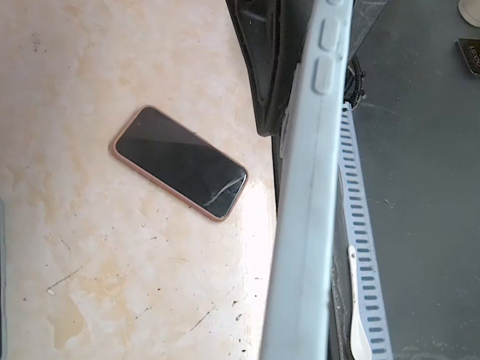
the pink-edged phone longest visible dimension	15 centimeters
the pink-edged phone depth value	45 centimeters
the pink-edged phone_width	7 centimeters
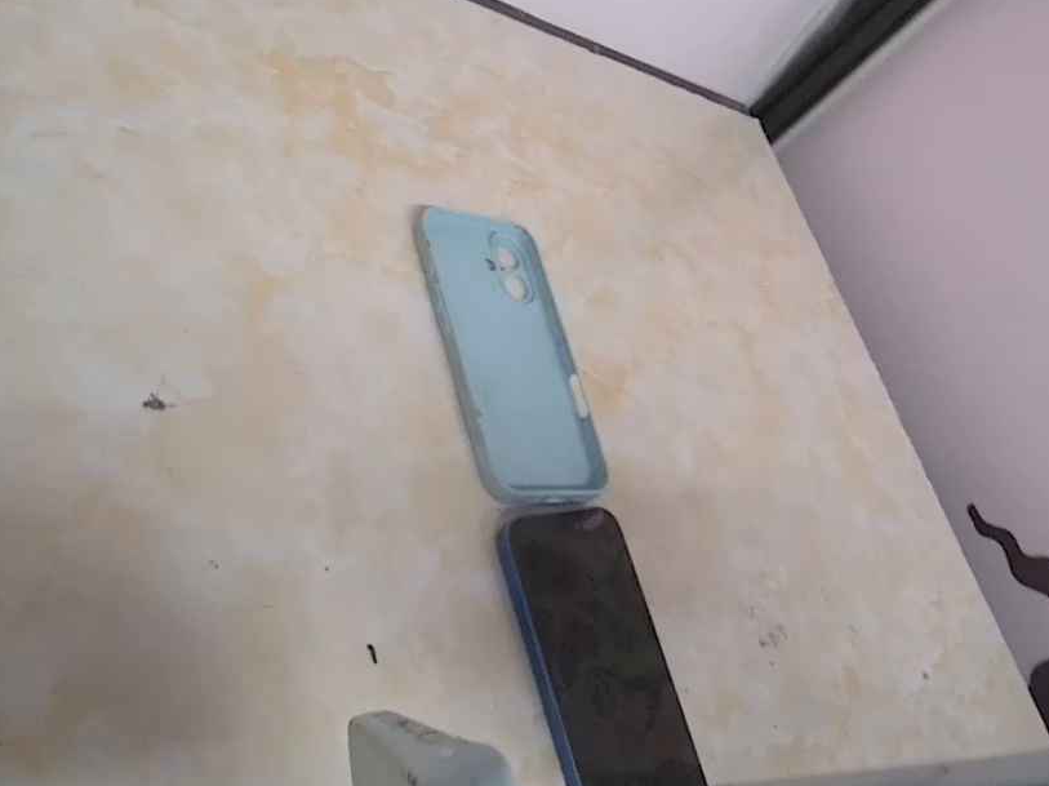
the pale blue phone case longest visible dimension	15 centimeters
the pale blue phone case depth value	43 centimeters
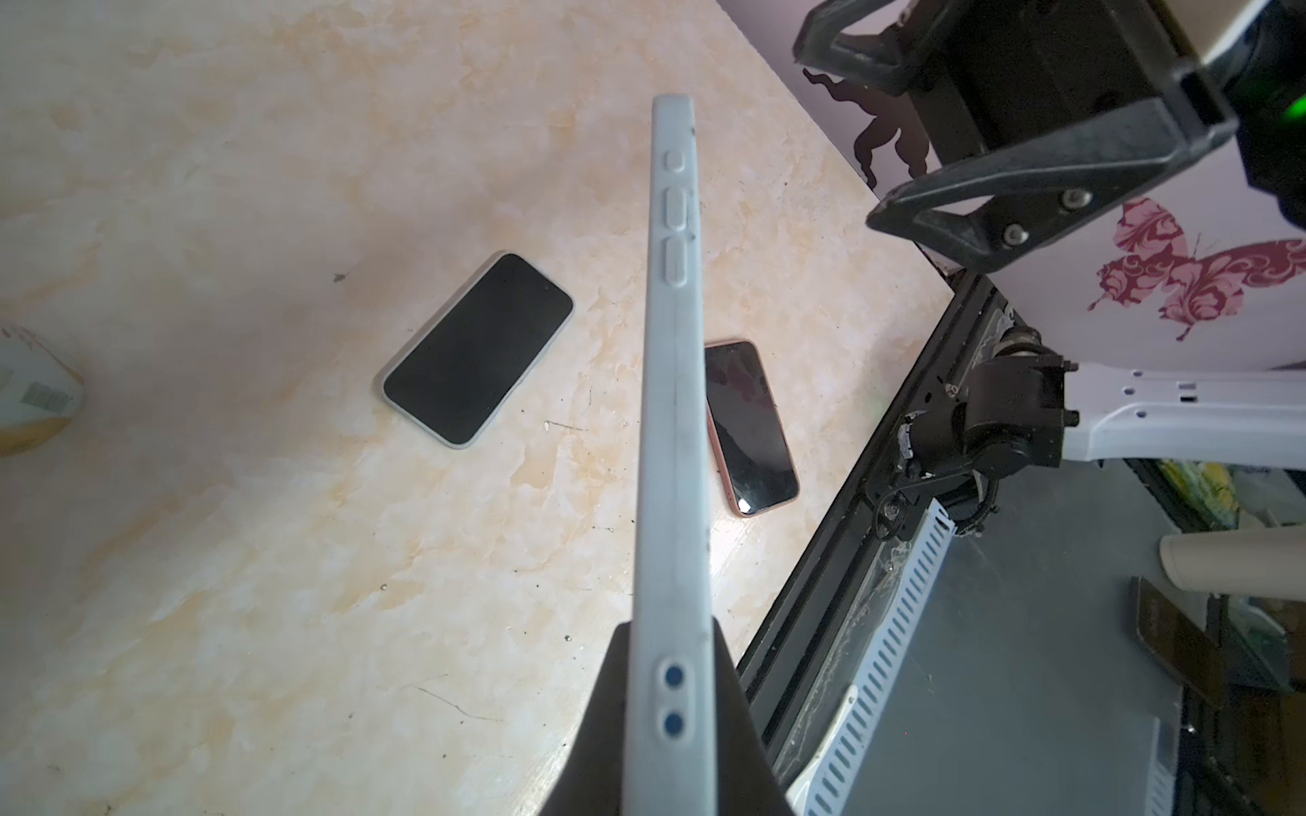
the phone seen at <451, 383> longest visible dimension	15 centimeters
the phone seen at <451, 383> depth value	34 centimeters
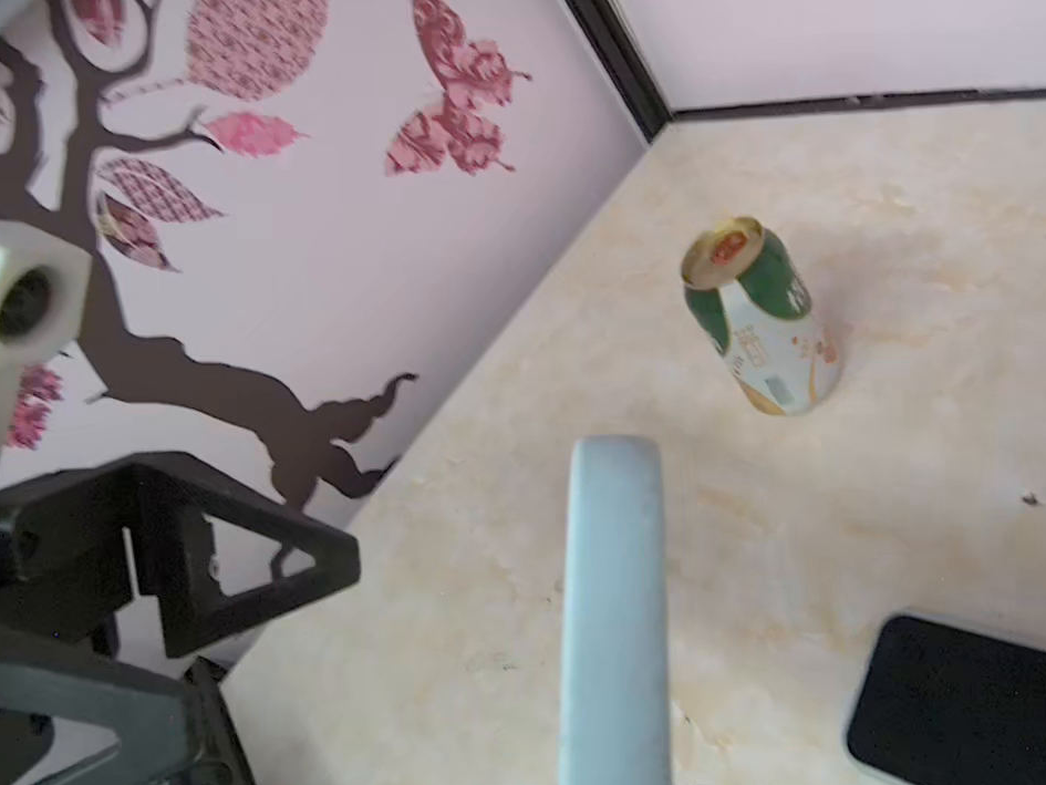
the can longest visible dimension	12 centimeters
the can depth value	42 centimeters
